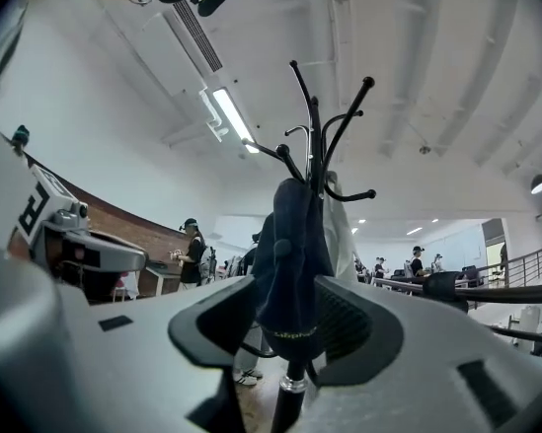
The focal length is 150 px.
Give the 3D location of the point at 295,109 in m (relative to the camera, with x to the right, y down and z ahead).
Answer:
(0.377, -1.707, 2.029)

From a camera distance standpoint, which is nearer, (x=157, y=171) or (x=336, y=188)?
(x=336, y=188)

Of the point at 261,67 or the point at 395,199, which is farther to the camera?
the point at 395,199

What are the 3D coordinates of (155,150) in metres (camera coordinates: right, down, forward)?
(-2.075, -1.128, 2.155)

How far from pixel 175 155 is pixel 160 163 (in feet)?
1.173

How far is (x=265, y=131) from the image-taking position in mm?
2538

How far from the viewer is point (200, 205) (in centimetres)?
328.1

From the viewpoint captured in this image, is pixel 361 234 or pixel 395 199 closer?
pixel 395 199

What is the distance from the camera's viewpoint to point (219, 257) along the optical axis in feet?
12.393

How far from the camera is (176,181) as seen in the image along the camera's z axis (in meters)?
2.651

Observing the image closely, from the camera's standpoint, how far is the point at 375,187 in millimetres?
2662

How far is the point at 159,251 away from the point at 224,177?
2405 mm

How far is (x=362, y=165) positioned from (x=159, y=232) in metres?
4.376

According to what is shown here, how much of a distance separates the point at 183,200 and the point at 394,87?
419.6 cm

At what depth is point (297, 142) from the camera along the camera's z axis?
2701mm

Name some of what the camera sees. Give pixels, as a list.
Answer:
- bag (290, 252)

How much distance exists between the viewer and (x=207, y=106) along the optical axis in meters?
1.477

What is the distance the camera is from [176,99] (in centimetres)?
175.1
